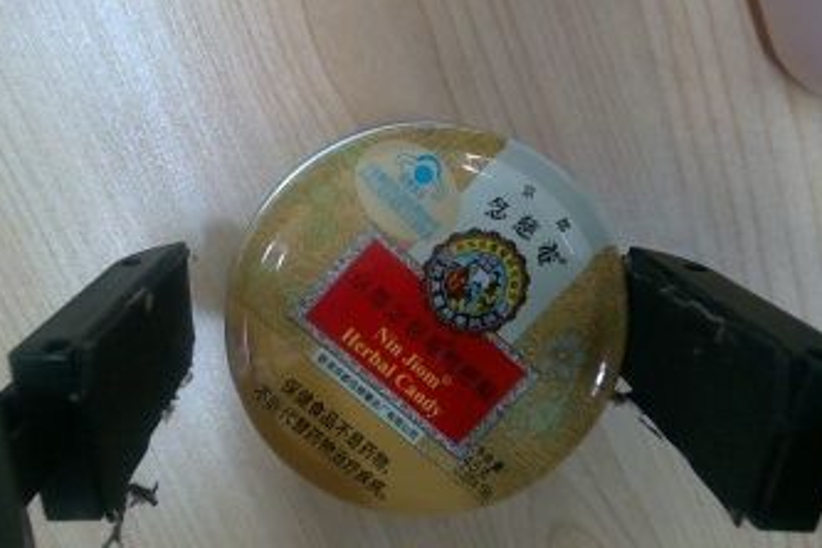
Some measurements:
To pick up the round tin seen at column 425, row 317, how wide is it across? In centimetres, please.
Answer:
Somewhere near 6.0 cm.
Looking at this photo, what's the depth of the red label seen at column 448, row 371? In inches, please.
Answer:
Roughly 3.7 in from the viewpoint.
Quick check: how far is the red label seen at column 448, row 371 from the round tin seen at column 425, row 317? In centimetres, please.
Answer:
1.1 cm
